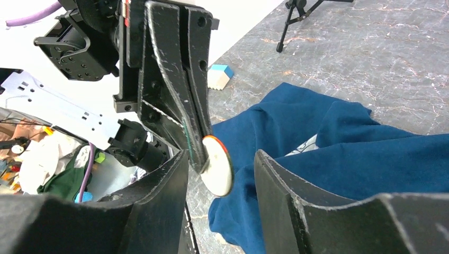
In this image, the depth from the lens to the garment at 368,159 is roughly two hundred sixty-seven millimetres.
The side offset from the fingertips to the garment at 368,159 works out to one hundred seventy-three millimetres to the right.
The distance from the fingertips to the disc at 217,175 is seventeen millimetres.
